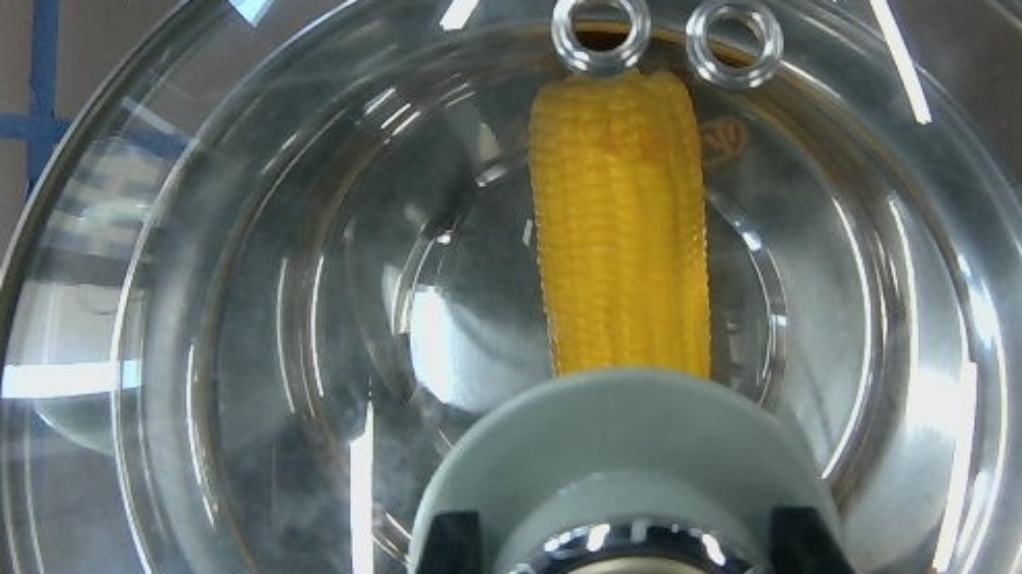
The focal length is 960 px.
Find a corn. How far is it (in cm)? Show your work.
Position in the image: (614, 144)
Edge pixels: (538, 232), (703, 221)
Size in the image = sqrt((703 - 538)^2 + (232 - 221)^2) = 165 px
Physical size: about 4.8 cm
Distance = focal length * physical size / size in the image = 960 * 4.8 / 165 = 27.9 cm
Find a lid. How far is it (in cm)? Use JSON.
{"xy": [268, 295], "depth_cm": 26.7}
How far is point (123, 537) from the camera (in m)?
0.22
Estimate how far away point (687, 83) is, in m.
0.27
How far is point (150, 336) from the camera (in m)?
0.24
